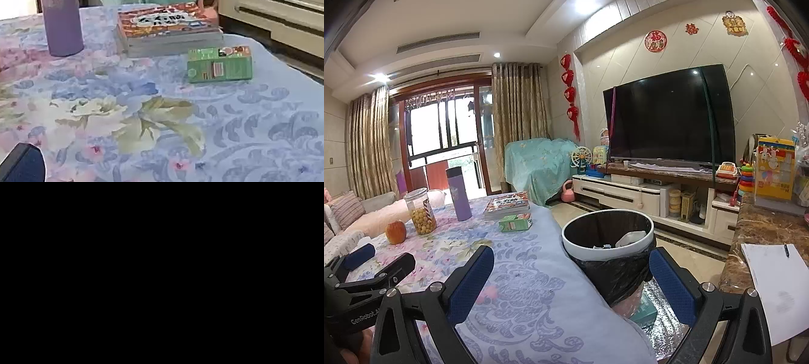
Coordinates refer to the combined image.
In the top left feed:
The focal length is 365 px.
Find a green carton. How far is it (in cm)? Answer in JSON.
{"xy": [220, 64], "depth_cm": 46.0}
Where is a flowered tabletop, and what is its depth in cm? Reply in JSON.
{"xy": [130, 168], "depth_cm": 30.2}
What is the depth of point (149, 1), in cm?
193.9
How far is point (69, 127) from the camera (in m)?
0.360
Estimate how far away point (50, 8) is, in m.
0.537
